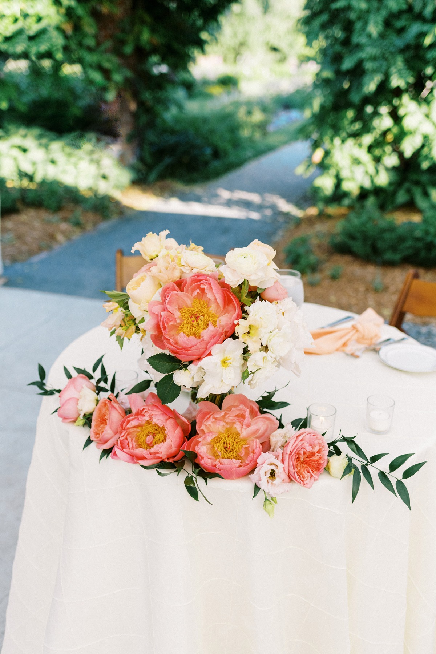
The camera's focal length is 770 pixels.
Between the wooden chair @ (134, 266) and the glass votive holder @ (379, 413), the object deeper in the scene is the wooden chair.
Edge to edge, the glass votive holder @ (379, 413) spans 0.06 m.
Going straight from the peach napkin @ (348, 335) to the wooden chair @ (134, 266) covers 0.91 m.
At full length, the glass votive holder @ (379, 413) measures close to 0.08 m.
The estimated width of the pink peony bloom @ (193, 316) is 0.16 m.
